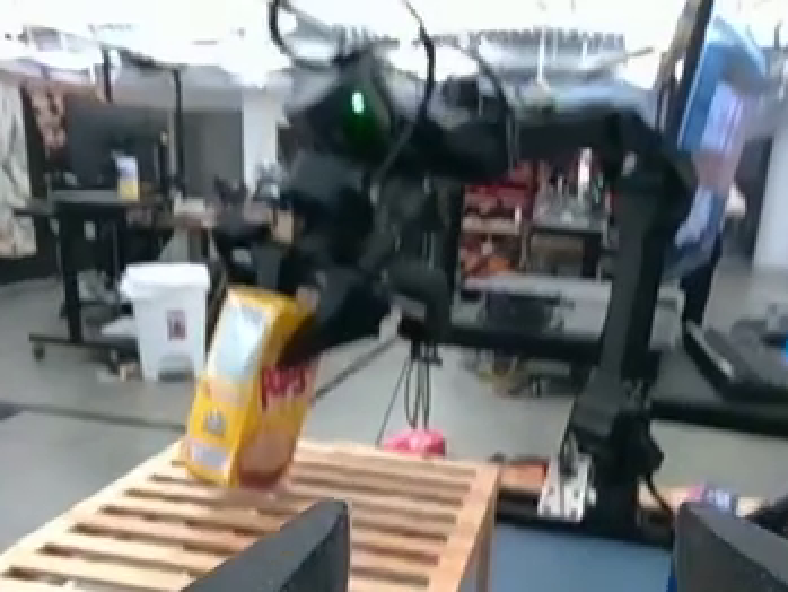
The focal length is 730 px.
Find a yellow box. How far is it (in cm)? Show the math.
Position in the image: (254, 394)
Opposite edges: (231, 484), (279, 293)
Size in the image = √((279 − 231)² + (484 − 293)²) = 197 px
True size ≈ 12.9 cm
Depth = focal length × true size ÷ size in the image = 730 × 12.9 ÷ 197 = 47.8 cm
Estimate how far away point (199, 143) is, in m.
5.423
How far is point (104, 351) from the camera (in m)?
4.402
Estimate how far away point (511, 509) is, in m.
0.853
